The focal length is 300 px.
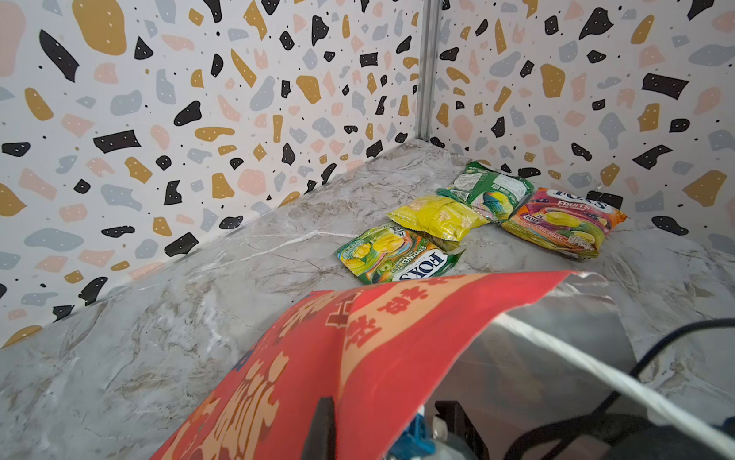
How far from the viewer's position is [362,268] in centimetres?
45.3

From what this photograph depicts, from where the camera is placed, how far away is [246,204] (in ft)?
1.954

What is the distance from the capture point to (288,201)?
25.94 inches

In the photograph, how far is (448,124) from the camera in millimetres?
812

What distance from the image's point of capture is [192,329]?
390 mm

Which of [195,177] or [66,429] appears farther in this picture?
[195,177]

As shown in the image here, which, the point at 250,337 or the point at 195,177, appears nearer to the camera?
the point at 250,337

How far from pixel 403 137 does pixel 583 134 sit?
39.0 centimetres

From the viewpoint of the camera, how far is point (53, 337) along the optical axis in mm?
383

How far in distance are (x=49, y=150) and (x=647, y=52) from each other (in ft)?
2.885

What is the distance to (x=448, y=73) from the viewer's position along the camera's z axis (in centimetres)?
75.7

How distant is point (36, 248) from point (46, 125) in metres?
0.171

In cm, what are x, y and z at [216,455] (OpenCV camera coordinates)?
(-7.5, 10.4, 13.5)

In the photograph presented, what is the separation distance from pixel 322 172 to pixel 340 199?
11.3 centimetres

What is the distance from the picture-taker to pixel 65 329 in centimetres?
39.2

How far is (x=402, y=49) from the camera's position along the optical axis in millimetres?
708

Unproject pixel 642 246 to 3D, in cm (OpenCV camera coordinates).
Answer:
(42.6, 2.6, 50.2)

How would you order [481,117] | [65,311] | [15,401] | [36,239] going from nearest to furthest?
[15,401], [36,239], [65,311], [481,117]

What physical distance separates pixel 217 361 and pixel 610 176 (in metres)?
0.733

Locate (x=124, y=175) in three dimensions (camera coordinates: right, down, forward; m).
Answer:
(-0.380, -0.080, 0.434)

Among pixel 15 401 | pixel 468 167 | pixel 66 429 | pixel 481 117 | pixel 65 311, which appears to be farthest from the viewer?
pixel 481 117

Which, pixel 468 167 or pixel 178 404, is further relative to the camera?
pixel 468 167

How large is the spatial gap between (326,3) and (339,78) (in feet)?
0.389
